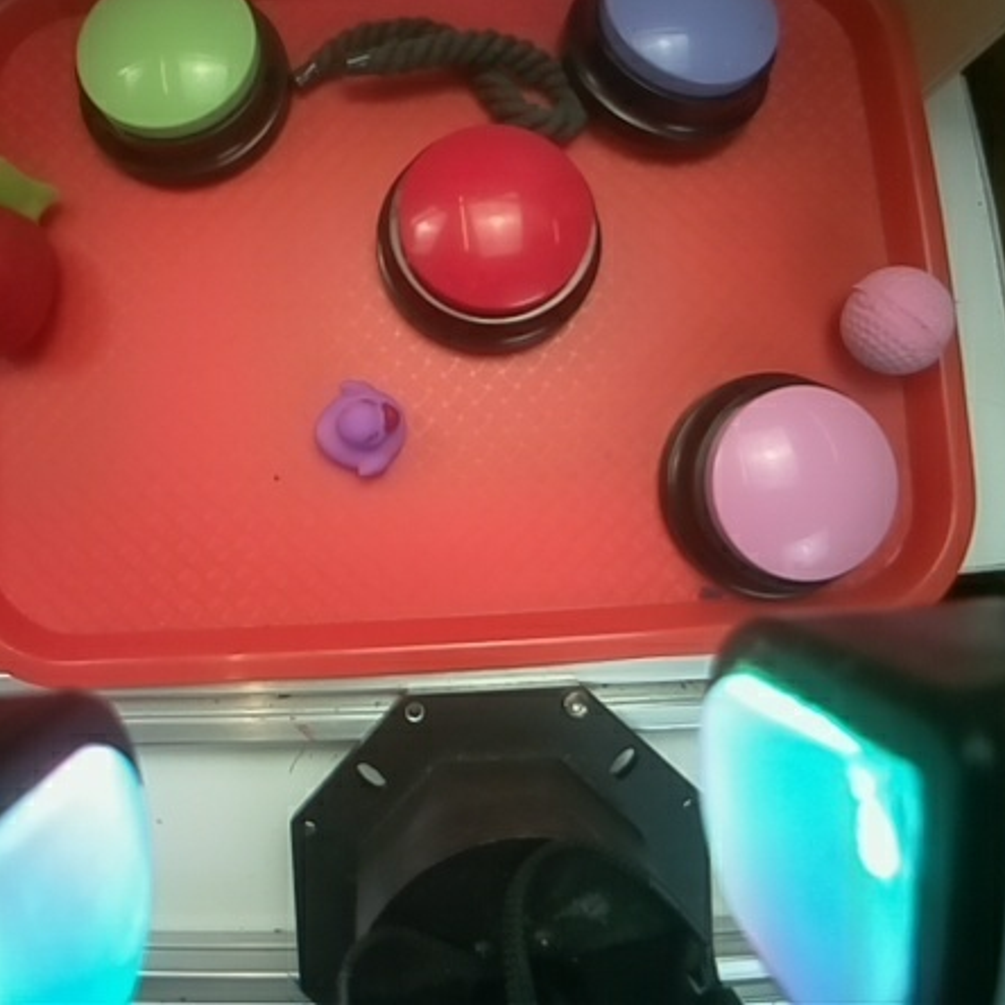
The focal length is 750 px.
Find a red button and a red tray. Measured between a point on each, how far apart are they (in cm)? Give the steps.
Red button: at (492, 222), depth: about 26.0 cm
Red tray: at (198, 578), depth: about 28.4 cm
Difference in the image plane: about 16.9 cm
Depth difference = 28.4 - 26.0 = 2.4 cm
Straight-line distance = sqrt(difference in the image plane^2 + depth difference^2) = sqrt(16.9^2 + 2.4^2) = 17.1 cm
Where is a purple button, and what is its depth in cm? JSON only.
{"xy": [686, 23], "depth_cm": 26.4}
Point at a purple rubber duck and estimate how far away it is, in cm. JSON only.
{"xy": [361, 428], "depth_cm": 26.8}
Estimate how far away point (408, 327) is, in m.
0.29
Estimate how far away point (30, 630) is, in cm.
27.8
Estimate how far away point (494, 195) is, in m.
0.26
